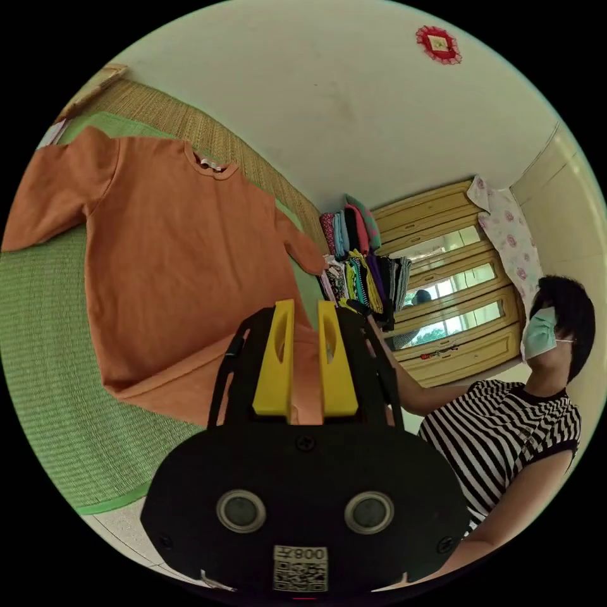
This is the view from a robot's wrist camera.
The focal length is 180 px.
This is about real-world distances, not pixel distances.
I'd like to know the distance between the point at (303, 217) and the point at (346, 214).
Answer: About 17.8 in
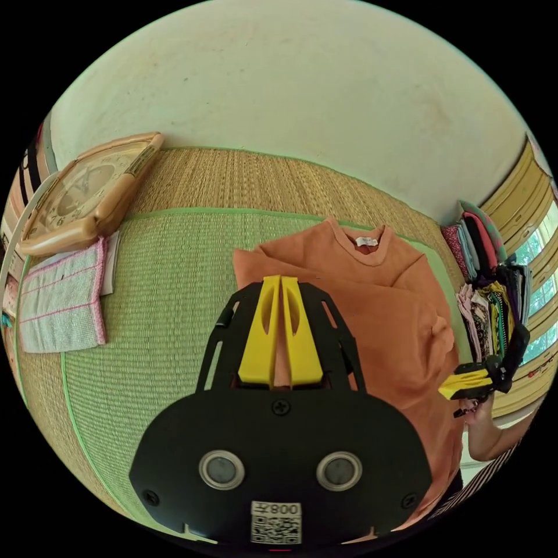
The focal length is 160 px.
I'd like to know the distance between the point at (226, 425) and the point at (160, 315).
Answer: About 7.9 in
